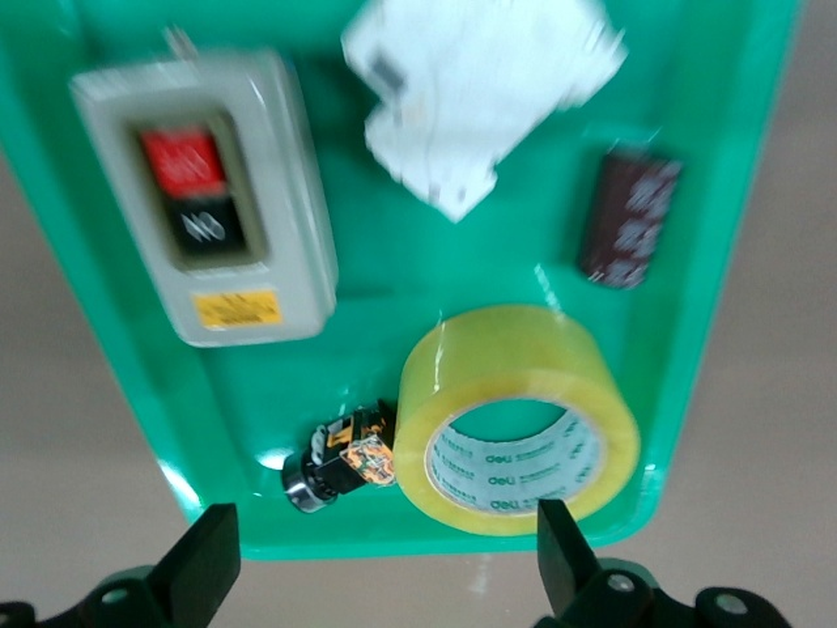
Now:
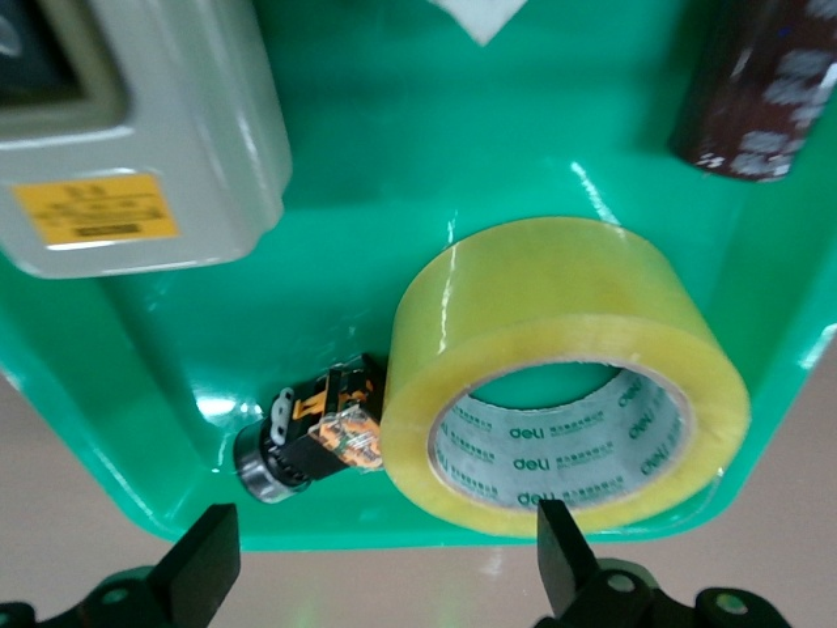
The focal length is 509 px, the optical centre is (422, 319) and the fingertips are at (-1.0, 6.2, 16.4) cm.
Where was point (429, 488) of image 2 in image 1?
[426, 494]
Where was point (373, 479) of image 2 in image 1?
[383, 496]
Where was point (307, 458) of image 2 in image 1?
[337, 476]
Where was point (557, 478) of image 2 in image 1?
[520, 490]
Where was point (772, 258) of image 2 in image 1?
[648, 336]
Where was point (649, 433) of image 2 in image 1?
[581, 454]
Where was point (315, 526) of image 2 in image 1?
[338, 537]
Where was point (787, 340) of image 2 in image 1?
[664, 394]
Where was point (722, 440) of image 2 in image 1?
[624, 454]
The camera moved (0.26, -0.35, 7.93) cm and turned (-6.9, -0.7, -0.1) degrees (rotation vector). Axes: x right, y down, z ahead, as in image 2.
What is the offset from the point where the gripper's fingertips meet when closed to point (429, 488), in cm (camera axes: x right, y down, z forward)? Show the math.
Match in image 1: (426, 494)
Lens distortion: small
Corrected for the turn = (426, 494) rotated by (6.9, 0.7, 0.1) degrees = (432, 428)
Disparity in y = 428 - 488 = -60 px
Pixels from centre = 428 - 319 = 109 px
Depth = (focal length · move down - pixels from centre · move ahead) / disparity = (509 · (-0.35) - 109 · 7.93) / (-60) = (-178.15 - 864.37) / (-60) = -1042.52 / (-60) = 17.4 cm
Right of the camera = (x - centre x) · depth / focal length = (429 - 422) · 17.4 / 509 = 0.2 cm
Down from the camera = (y - centre y) · depth / focal length = (488 - 319) · 17.4 / 509 = 5.8 cm
Offset = (right, down, depth) - fingertips = (0.2, 5.8, 17.4) - (-1.0, 6.2, 16.4) = (1.2, -0.4, 1.0) cm
Is that point where the fingertips would close? maybe
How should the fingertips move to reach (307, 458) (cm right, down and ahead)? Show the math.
Match in image 1: (337, 476)
Lens distortion: small
Corrected for the turn = (337, 476) rotated by (6.9, 0.7, 0.1) degrees = (346, 411)
Disparity in y = 411 - 458 = -47 px
Pixels from centre = 411 - 319 = 92 px
Depth = (focal length · move down - pixels from centre · move ahead) / disparity = (509 · (-0.35) - 92 · 7.93) / (-47) = (-178.15 - 729.56) / (-47) = -907.71 / (-47) = 19.3 cm
Right of the camera = (x - centre x) · depth / focal length = (307 - 422) · 19.3 / 509 = -4.4 cm
Down from the camera = (y - centre y) · depth / focal length = (458 - 319) · 19.3 / 509 = 5.3 cm
Offset = (right, down, depth) - fingertips = (-4.4, 5.3, 19.3) - (-1.0, 6.2, 16.4) = (-3.4, -0.9, 2.9) cm
Is that point where the fingertips would close? no
